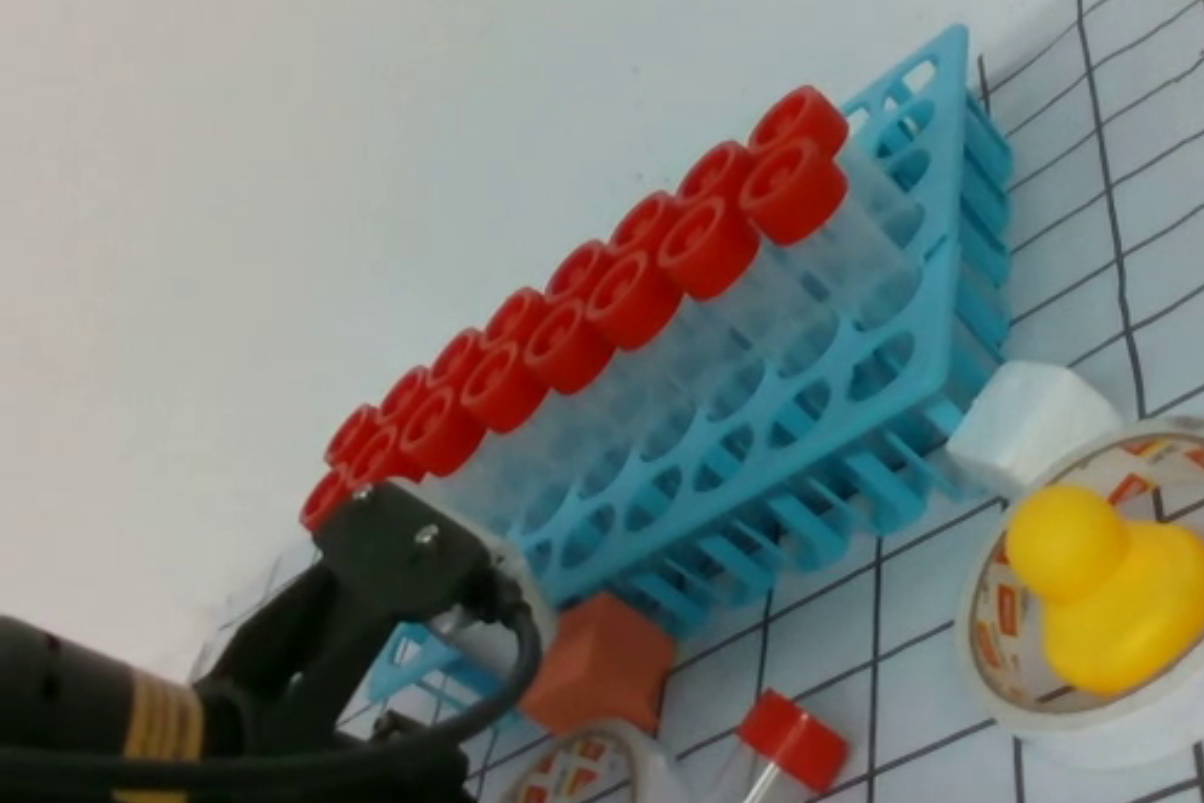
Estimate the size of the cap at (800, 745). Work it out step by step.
True span ≈ 2.6 cm
Edges: (752, 711), (838, 771)
Span in pixels = √((838 − 752)² + (771 − 711)²) = 105 px
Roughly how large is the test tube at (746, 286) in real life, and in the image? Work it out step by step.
True span ≈ 5.3 cm
Edges: (679, 220), (819, 359)
Span in pixels = √((819 − 679)² + (359 − 220)²) = 197 px
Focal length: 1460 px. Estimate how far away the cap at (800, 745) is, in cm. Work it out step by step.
Distance = focal length × true span ÷ span in pixels = 1460 × 2.6 ÷ 105 = 36.2 cm
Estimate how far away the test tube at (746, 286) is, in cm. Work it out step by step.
Distance = focal length × true span ÷ span in pixels = 1460 × 5.3 ÷ 197 = 39.3 cm
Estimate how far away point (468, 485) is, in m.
0.453
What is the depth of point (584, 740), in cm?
42.3
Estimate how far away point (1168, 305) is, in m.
0.395
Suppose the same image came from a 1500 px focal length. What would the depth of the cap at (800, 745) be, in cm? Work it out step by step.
Distance = focal length × true span ÷ span in pixels = 1500 × 2.6 ÷ 105 = 37.1 cm
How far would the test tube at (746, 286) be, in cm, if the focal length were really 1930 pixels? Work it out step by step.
Distance = focal length × true span ÷ span in pixels = 1930 × 5.3 ÷ 197 = 51.9 cm
